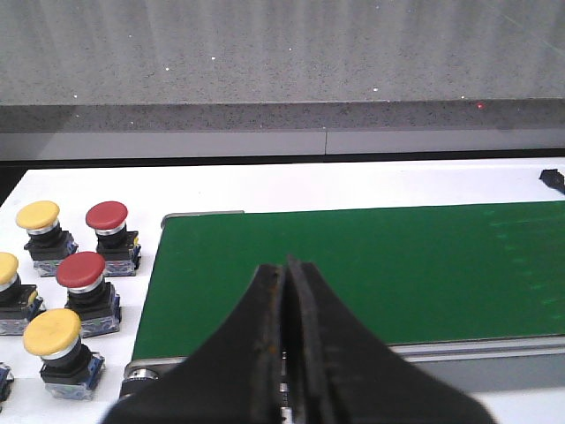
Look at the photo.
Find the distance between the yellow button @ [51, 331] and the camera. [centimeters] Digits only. 31.1
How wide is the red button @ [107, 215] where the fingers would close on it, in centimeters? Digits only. 3.6
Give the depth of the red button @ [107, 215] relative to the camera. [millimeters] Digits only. 409
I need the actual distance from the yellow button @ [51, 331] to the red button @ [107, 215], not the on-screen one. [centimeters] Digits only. 12.5
